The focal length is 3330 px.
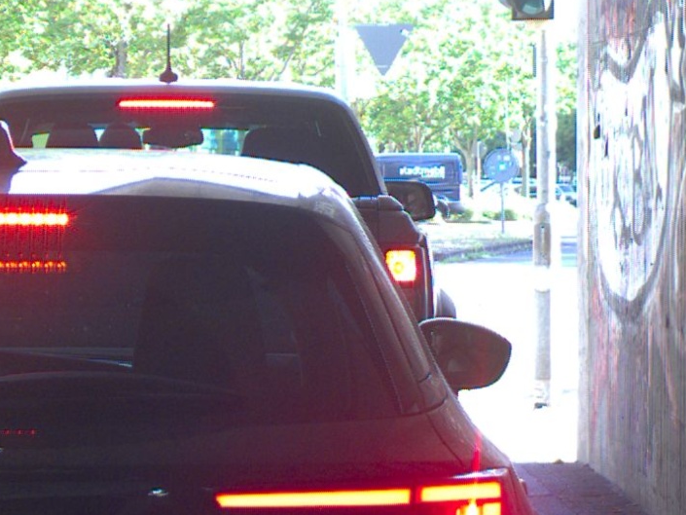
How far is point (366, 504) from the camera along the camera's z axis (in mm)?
4730

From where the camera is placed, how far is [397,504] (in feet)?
15.4

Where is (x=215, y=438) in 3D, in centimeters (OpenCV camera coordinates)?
(-18, 26, 476)

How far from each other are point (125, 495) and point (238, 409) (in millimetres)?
359

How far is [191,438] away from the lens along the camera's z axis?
188 inches

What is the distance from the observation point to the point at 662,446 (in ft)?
46.9

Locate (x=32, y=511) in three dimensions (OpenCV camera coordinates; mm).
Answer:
(-431, 350, 4627)

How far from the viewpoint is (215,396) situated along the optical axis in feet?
16.3

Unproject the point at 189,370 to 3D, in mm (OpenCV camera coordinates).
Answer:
(-230, 168, 4969)

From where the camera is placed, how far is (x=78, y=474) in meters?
4.65

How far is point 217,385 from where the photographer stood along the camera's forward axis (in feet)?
16.2

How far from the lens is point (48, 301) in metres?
4.84

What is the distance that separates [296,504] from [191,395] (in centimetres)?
31

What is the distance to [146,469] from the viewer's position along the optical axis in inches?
184
